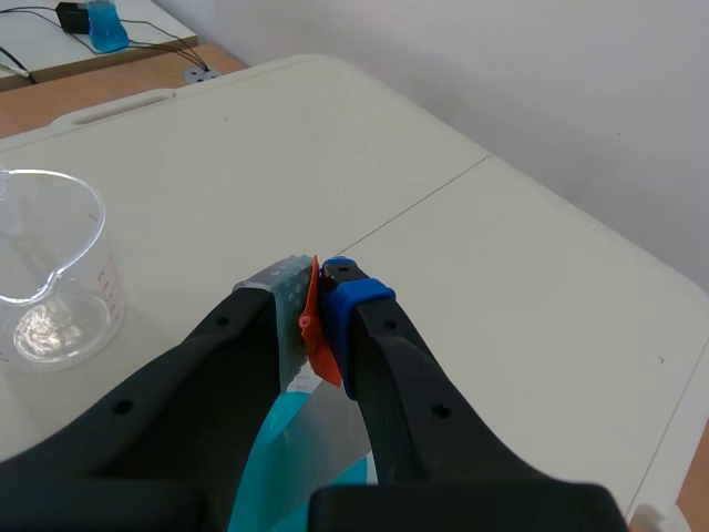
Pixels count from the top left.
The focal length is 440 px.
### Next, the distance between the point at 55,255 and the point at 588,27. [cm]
The distance is about 54.7 centimetres.

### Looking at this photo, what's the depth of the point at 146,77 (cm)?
Roughly 84.1 centimetres from the viewpoint.

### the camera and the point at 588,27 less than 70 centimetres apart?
yes

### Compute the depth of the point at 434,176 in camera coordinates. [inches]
Depth: 16.8 inches.

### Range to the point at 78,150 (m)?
Roughly 0.371 metres from the viewpoint.

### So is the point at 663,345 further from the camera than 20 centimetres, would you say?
yes

